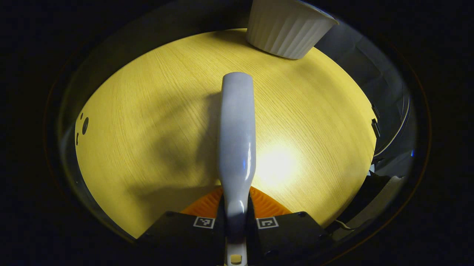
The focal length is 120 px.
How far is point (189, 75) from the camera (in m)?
0.176
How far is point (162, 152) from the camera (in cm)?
13.8
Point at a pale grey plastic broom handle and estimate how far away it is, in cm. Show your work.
Position in the image: (237, 136)
Edges: (219, 169), (255, 169)
Span in pixels = 255 − 219 = 36 px
Real span ≈ 3.1 cm
Depth = focal length × real span / span in pixels = 120 × 3.1 / 36 = 10.3 cm
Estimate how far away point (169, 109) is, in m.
0.155
